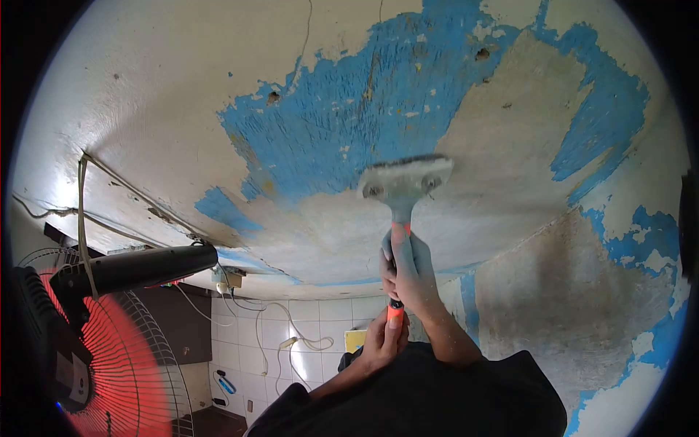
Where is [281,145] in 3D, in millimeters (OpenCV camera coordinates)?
(-67, -74, 187)

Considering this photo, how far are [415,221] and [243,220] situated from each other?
28.7 cm

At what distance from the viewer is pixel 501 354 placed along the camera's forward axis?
66.0cm

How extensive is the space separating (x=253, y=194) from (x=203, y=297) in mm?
2424

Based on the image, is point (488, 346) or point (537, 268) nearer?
point (537, 268)

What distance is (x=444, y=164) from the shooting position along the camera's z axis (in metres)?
0.212

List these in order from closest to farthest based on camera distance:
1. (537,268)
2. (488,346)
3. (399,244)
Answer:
1. (399,244)
2. (537,268)
3. (488,346)

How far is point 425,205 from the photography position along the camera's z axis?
32.2cm

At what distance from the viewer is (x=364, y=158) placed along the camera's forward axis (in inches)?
8.55

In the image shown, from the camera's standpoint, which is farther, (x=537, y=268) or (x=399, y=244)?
(x=537, y=268)

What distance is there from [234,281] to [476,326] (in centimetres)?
111.7

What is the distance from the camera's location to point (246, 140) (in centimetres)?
17.3

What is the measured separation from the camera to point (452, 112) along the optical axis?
0.159m

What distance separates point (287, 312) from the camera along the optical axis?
1966mm

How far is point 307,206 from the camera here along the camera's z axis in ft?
0.987

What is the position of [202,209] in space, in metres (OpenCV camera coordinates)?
(-0.223, -0.026, 0.274)

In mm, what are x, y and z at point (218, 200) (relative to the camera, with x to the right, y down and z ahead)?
(-184, -36, 260)

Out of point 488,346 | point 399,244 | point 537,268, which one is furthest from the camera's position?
point 488,346

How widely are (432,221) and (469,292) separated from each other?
909mm

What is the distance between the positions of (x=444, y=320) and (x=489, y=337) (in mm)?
809

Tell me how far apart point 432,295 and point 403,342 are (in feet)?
0.488

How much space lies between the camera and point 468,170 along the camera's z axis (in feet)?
0.790
